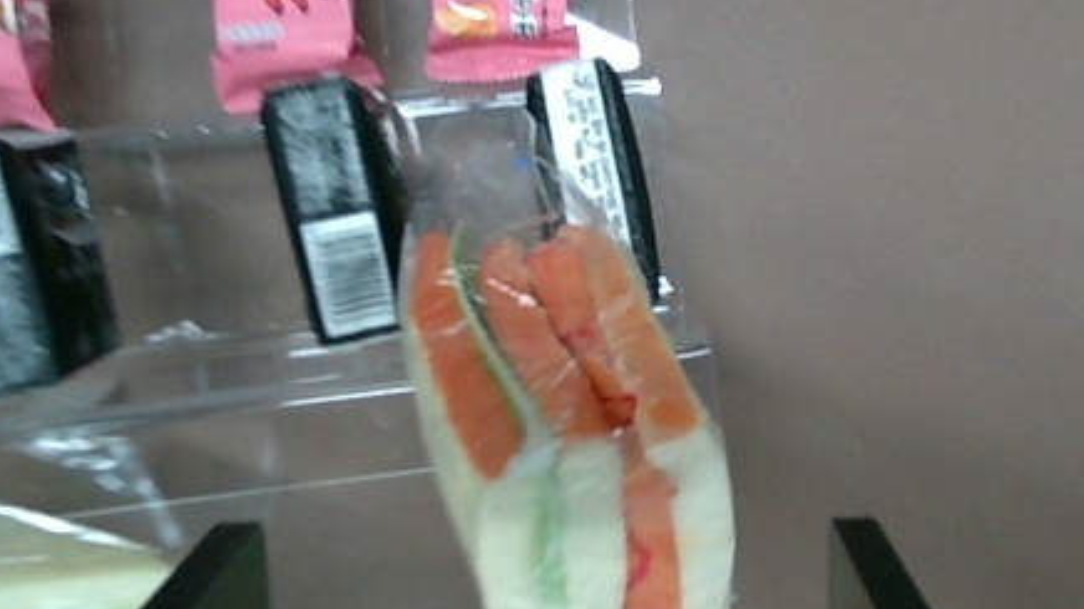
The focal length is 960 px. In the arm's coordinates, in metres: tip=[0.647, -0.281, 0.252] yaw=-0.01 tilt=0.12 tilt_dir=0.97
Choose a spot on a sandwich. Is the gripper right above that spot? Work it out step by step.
Sandwich: at (570, 500)
Where the gripper would land: (557, 513)
Error right in the picture ≈ 0.003 m
Error up in the picture ≈ 0.002 m
Picture right, in the arm's axes = (cos(yaw), sin(yaw)) = (cos(-0.01), sin(-0.01)) = (1.000, -0.010)
Picture up, in the arm's axes = (-sin(yaw), cos(yaw)) = (0.010, 1.000)
Move = error right × picture right + error up × picture up = 0.003 × (1.000, -0.010) + 0.002 × (0.010, 1.000) = (0.003, 0.002) m
Goal = tip + move = (0.647, -0.281) + (0.003, 0.002) = (0.650, -0.279) m
Distance to move = √(0.003² + 0.002²) = 0.004 m
Lined up (within 0.02 m)? 0.004 < 0.02, so yes
